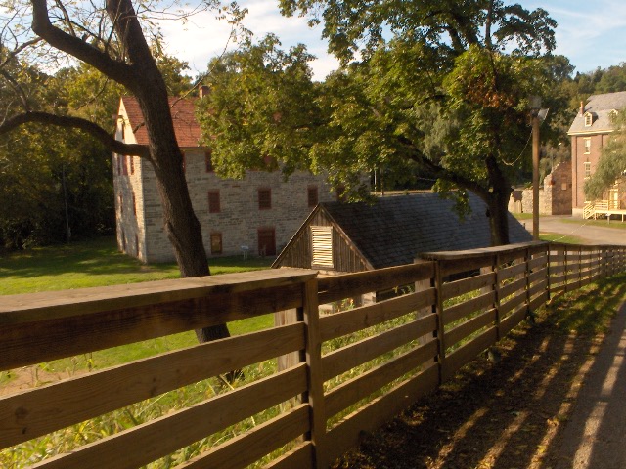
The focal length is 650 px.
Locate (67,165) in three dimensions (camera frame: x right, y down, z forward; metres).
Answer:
(-20.24, -5.67, 53.28)

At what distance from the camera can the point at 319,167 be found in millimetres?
19500

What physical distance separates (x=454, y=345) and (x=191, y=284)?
4202mm

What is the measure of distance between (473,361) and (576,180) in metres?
60.7

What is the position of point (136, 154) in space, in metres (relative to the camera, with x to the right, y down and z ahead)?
(-2.64, -1.19, 9.68)

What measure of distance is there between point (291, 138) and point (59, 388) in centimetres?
1783

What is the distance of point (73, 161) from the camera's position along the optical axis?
5188 cm

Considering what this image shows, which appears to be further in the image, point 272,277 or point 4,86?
point 4,86

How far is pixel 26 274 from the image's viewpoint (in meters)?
42.1

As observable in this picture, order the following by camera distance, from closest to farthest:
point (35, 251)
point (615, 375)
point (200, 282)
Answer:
point (200, 282)
point (615, 375)
point (35, 251)

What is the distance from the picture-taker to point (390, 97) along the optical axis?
19.4 metres

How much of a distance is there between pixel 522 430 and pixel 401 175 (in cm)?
1516

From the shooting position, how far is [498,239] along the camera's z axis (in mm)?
20234

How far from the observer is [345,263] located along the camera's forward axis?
26.5m

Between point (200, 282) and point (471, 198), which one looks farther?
point (471, 198)

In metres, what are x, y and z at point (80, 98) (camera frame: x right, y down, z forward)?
(-4.47, -2.63, 12.47)

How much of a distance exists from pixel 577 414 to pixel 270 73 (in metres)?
16.9

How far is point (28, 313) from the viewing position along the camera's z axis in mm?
2174

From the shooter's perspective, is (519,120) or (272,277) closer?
(272,277)

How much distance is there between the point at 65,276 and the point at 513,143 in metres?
30.7

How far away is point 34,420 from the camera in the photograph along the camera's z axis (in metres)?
2.23

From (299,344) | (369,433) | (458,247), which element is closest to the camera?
(299,344)

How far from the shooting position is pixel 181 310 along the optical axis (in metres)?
2.86
